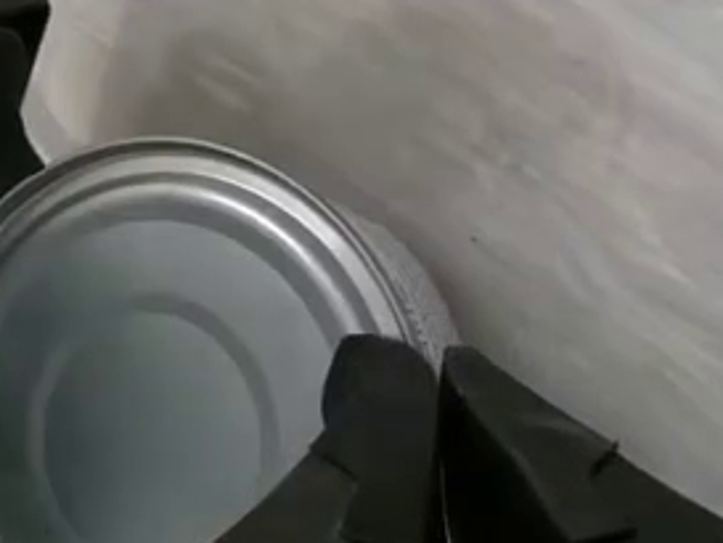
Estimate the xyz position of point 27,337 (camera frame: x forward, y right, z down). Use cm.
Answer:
(13.4, -5.3, 1.0)

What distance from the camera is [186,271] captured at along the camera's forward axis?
127mm

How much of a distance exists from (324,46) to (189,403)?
0.250 feet

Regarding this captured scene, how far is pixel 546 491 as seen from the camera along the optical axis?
0.220 ft

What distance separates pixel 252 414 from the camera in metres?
0.12

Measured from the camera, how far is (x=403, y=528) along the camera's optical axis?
0.06 meters

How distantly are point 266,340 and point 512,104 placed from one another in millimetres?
55

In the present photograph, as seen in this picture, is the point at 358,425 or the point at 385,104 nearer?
the point at 358,425

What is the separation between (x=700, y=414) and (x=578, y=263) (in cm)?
2.7

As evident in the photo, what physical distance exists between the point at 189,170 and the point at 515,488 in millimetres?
74

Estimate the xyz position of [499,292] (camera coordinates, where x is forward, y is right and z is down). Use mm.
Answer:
(138, 22, 3)

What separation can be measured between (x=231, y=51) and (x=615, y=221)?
98 mm

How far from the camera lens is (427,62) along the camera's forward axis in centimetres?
14.8

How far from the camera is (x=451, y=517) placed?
3.60 inches

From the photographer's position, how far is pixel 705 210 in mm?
116

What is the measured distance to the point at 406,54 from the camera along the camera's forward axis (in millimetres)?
151

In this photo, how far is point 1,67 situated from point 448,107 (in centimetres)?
10.1

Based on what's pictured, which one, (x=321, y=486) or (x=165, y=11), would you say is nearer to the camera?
(x=321, y=486)

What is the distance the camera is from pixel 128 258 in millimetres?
129

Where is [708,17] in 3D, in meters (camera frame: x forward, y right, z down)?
(0.115, 0.048, -0.035)

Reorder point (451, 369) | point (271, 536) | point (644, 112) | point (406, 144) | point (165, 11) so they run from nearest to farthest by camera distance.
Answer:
point (271, 536), point (451, 369), point (644, 112), point (406, 144), point (165, 11)

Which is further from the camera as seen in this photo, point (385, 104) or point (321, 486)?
point (385, 104)

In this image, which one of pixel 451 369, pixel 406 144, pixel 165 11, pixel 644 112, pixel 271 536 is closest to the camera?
pixel 271 536
